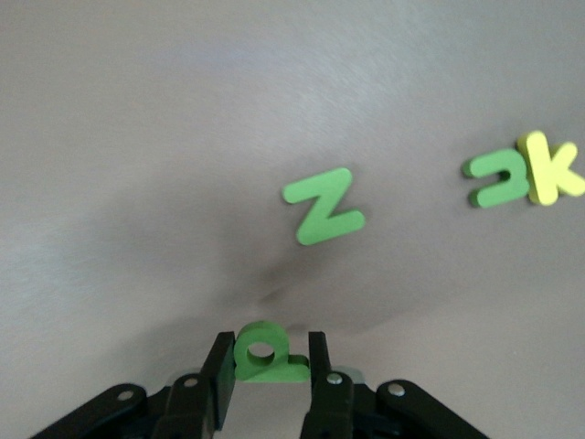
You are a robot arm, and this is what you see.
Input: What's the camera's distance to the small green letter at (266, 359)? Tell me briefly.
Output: Its depth is about 153 mm.
